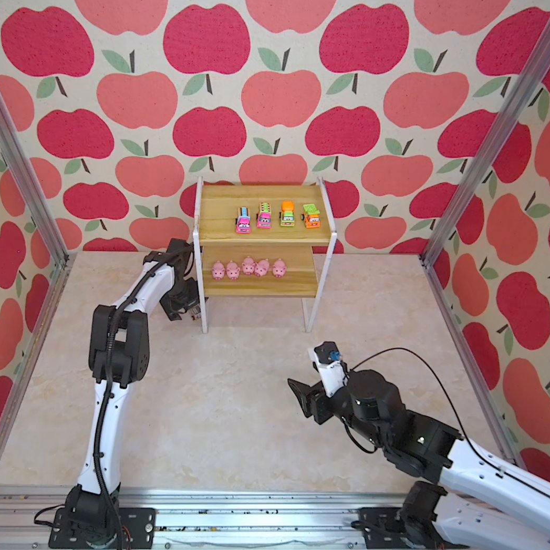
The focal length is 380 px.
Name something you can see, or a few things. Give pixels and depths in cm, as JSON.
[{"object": "multicolour toy car", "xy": [311, 216], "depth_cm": 81.2}]
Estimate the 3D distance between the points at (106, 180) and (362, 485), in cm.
97.6
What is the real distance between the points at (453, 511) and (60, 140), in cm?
113.3
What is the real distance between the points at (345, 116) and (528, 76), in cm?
38.0
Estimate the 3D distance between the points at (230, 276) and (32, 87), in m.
0.628
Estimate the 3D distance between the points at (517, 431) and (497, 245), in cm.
45.1
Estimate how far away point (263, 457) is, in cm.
84.5
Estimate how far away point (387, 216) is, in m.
1.173
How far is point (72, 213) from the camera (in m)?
1.144
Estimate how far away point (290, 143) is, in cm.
99.9
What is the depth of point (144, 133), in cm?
97.0
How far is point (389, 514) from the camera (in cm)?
76.5
